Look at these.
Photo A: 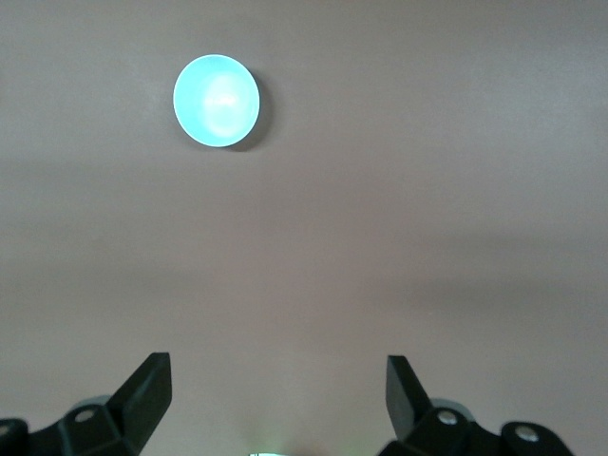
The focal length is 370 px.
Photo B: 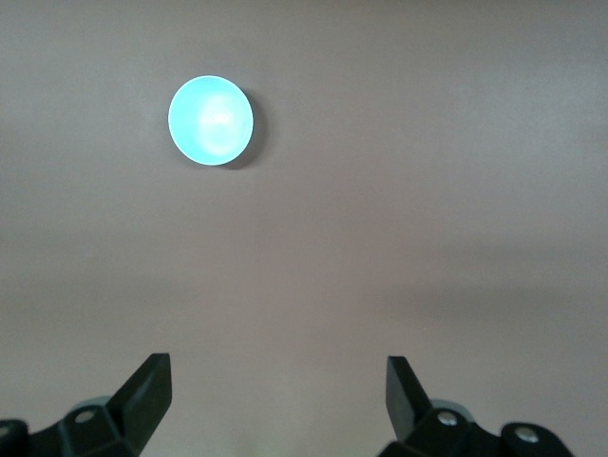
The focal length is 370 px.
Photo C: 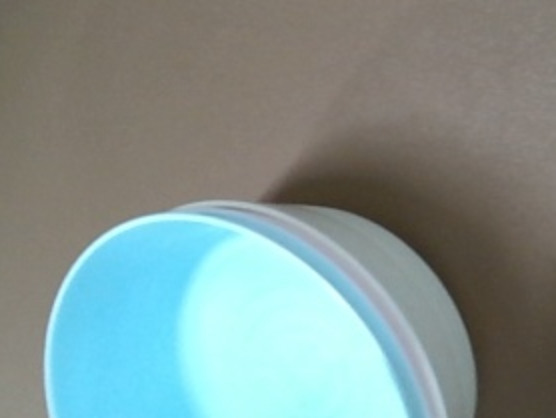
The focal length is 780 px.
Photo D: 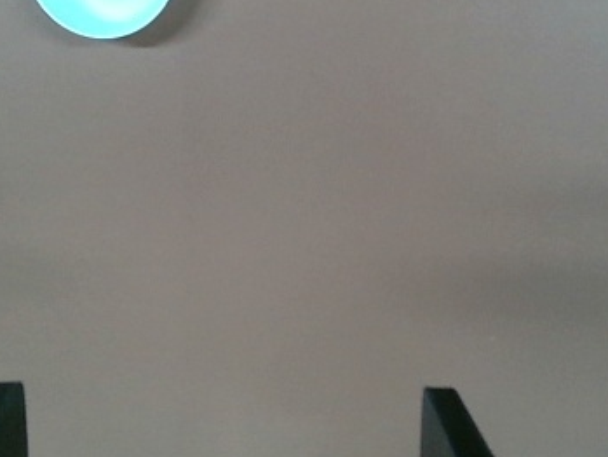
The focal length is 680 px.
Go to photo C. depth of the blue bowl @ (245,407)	25.5 centimetres
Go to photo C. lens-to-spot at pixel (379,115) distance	23.1 centimetres
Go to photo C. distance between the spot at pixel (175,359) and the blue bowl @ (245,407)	2.7 centimetres
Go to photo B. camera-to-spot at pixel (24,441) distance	10.1 centimetres
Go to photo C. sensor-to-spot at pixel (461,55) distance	21.2 centimetres
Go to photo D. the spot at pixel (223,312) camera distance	61.3 centimetres
